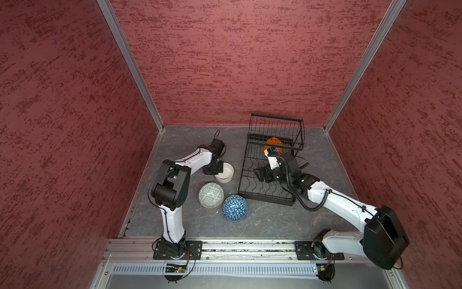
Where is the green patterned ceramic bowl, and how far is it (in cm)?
(211, 195), 87.0 cm
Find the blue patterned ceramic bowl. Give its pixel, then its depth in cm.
(235, 207), 84.5 cm
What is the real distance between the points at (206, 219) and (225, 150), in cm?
34.7
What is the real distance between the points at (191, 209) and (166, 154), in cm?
39.3
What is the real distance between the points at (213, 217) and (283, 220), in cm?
34.0
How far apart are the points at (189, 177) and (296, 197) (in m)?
0.363
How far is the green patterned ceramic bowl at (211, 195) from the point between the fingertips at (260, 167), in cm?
28.0
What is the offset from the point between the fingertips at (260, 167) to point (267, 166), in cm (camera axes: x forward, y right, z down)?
-8.0, 2.2, -1.7
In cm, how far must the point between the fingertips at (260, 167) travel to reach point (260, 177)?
9.8
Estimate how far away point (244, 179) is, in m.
0.973
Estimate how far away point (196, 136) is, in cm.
118.6
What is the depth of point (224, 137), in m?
1.194
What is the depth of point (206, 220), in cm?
83.6
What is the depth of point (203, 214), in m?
0.855
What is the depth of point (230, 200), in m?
0.844
